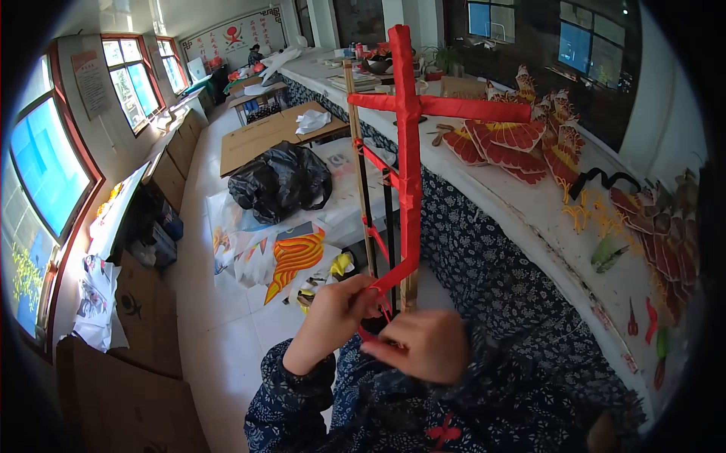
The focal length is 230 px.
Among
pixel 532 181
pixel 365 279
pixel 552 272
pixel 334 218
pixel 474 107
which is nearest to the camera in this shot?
pixel 474 107

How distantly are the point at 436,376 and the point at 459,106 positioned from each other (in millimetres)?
274

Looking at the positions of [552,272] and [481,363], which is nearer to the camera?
[481,363]

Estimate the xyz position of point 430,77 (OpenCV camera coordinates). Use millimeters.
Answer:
(515, -1045, 1402)

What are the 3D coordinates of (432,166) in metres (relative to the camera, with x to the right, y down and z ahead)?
(0.272, -0.203, 0.818)

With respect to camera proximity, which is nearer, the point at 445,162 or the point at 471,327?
the point at 471,327

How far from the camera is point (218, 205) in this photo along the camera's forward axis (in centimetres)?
102.6

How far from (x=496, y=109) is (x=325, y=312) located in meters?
0.279

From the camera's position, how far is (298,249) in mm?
875

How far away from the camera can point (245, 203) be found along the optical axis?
89.4 centimetres

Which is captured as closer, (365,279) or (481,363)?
(481,363)

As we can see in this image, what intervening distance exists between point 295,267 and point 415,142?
2.649ft

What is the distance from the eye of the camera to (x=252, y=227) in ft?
2.878

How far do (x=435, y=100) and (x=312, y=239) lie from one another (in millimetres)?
755

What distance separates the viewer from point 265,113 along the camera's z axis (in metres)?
2.275

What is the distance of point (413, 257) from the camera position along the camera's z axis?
308 mm

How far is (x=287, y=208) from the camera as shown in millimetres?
903

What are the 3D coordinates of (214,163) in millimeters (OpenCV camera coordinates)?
(-2641, -1060, 3595)

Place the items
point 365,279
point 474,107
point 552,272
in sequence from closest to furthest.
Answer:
1. point 474,107
2. point 365,279
3. point 552,272

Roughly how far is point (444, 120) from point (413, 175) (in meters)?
0.840

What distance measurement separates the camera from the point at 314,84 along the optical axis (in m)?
1.657

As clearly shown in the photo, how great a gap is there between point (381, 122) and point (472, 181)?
51.9cm

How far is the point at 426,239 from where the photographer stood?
3.695ft
